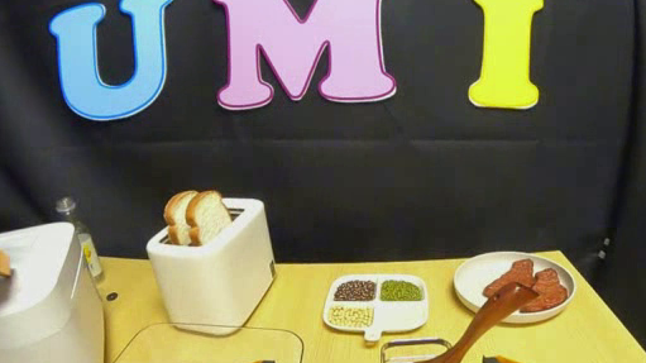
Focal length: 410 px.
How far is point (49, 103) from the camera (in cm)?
70.4
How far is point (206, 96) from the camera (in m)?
0.750
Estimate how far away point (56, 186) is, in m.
0.757
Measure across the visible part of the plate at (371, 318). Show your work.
True size: about 15.9 cm
Opposite edges: (324, 307), (427, 307)
Size in pixels = 427 - 324 = 103 px
